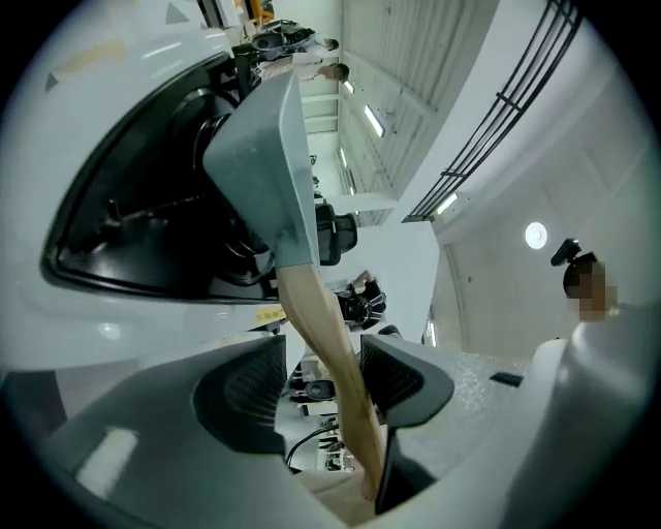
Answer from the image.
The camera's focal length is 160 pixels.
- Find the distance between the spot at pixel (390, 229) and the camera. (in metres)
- About 3.48 meters.
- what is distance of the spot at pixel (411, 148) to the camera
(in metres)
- About 2.14 meters.
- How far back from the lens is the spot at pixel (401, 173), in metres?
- About 2.70 meters.
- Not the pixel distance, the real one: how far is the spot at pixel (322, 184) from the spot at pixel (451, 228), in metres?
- About 4.70 meters.
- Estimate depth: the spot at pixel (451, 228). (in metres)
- About 4.08 meters.
